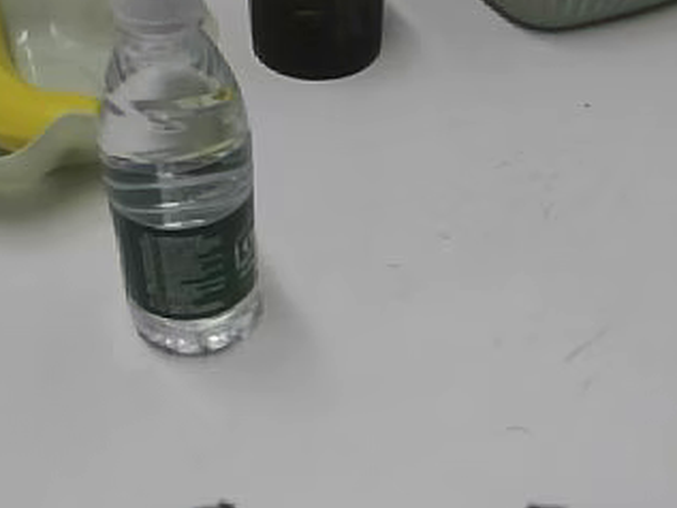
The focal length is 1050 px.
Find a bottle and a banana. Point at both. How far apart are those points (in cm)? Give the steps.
Bottle: at (174, 124), depth ≈ 36.5 cm
Banana: at (7, 109), depth ≈ 51.9 cm
Offset in the image plane ≈ 11.3 cm
Depth offset = 51.9 - 36.5 = 15.4 cm
Straight-line distance = √(offset in the image plane² + depth offset²) = √(11.3² + 15.4²) = 19.1 cm
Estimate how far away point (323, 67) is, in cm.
59.4
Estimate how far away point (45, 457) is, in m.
0.417
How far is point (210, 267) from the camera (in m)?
0.416
